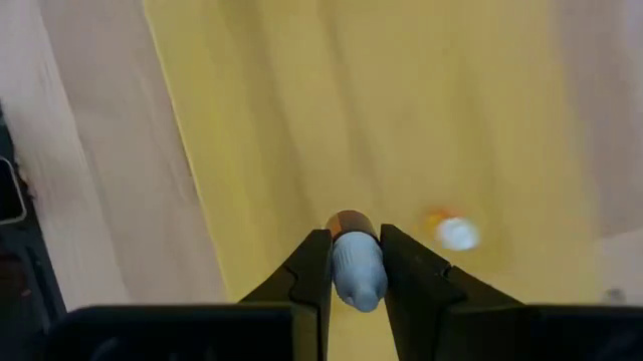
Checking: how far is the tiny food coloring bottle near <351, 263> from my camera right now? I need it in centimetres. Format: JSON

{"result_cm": 8.5}

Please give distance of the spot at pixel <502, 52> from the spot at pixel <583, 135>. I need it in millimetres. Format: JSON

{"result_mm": 81}

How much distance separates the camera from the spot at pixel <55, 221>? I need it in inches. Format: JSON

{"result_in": 8.6}

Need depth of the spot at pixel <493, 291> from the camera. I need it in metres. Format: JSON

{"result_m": 0.063}

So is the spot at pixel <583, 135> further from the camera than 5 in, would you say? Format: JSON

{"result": true}

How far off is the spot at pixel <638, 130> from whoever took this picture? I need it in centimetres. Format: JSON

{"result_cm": 22.3}

